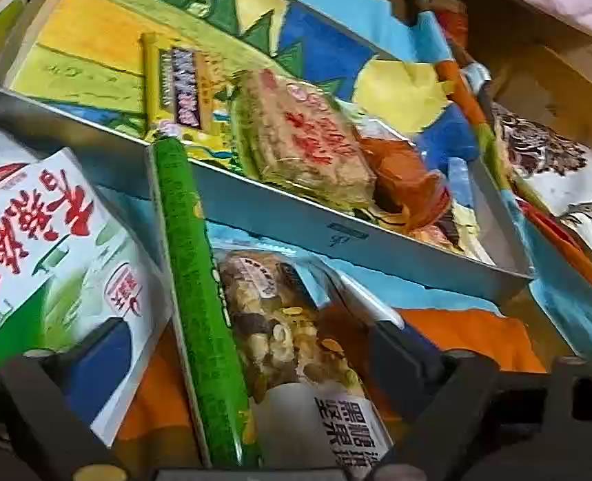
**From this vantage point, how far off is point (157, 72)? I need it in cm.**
27.2 cm

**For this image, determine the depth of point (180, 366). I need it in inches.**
6.5 in

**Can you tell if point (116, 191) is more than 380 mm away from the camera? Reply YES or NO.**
NO

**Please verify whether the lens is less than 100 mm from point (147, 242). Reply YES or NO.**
NO

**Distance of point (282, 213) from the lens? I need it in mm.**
245 mm

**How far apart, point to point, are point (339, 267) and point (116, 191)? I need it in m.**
0.123 m

